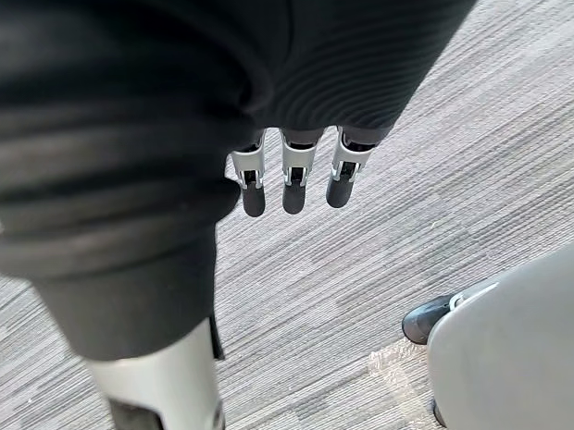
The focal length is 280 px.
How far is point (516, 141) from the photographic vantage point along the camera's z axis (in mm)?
527

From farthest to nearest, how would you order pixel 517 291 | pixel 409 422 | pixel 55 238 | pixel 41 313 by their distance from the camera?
pixel 41 313 → pixel 409 422 → pixel 517 291 → pixel 55 238

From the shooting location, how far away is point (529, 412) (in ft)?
0.400

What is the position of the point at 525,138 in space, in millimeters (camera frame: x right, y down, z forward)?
(430, -138, 524)

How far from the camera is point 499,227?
20.12 inches

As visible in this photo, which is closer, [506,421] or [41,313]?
[506,421]

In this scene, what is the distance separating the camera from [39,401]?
0.750m

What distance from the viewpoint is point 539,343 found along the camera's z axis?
11.3 centimetres

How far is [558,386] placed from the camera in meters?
0.109

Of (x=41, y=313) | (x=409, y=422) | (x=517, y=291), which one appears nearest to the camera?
(x=517, y=291)

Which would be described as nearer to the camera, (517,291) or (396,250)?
(517,291)

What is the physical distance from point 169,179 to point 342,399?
61.9cm

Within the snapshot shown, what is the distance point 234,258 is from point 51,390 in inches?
26.47

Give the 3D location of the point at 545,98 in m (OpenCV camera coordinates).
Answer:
(0.470, -0.212, 0.525)

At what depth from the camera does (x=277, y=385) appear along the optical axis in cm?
57.1

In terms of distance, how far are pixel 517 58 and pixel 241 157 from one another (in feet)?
2.210

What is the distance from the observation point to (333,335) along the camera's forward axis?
1.829 feet

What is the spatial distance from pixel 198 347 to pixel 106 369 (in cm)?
1.9

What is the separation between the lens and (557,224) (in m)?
0.487

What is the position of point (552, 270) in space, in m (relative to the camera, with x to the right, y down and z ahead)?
(0.104, 0.022, 0.112)

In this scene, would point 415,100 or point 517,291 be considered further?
point 415,100

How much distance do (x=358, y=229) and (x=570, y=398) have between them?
0.476m

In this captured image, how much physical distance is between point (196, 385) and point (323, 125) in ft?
0.252
